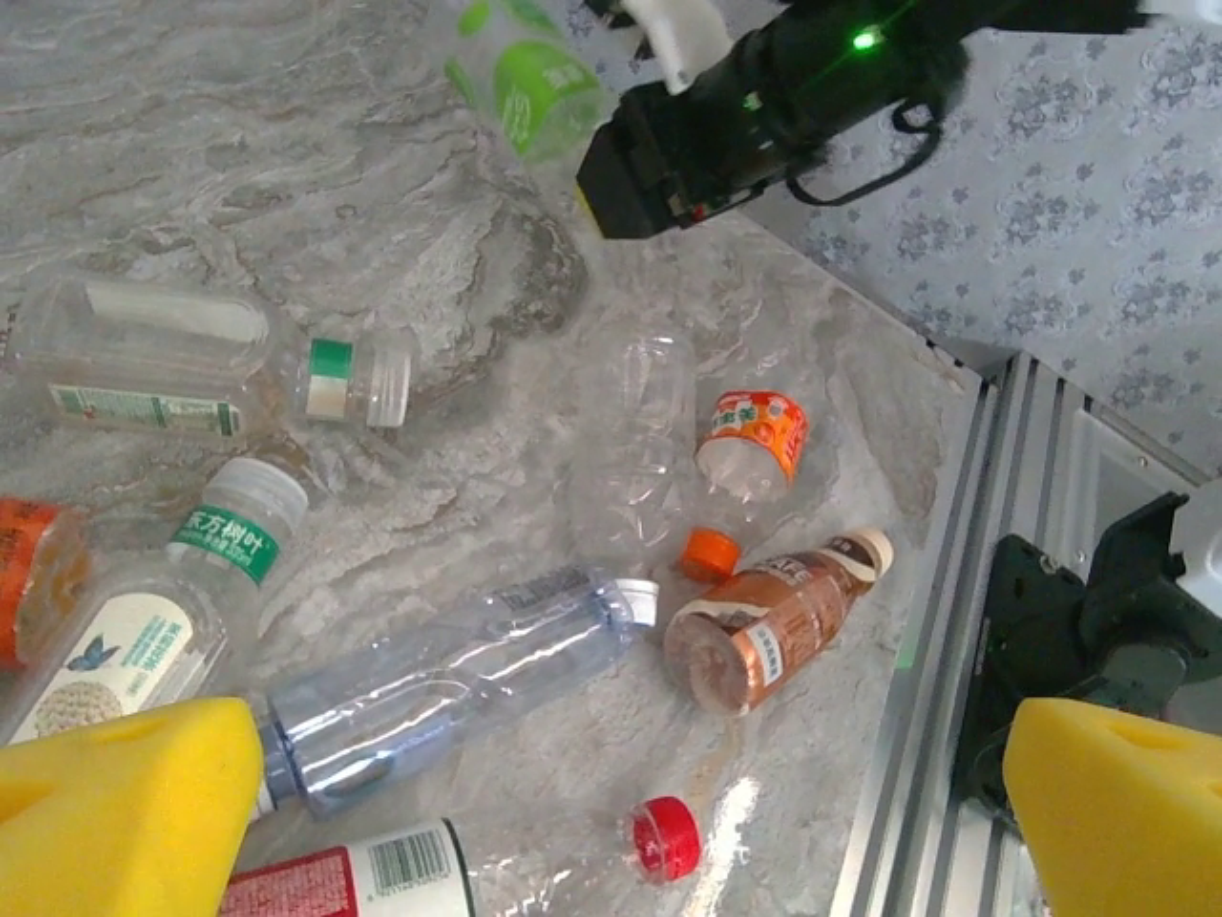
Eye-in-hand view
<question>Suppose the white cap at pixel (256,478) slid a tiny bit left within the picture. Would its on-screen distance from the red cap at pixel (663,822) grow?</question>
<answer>Yes</answer>
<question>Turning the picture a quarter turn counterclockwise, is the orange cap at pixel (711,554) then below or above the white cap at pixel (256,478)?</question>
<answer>Above</answer>
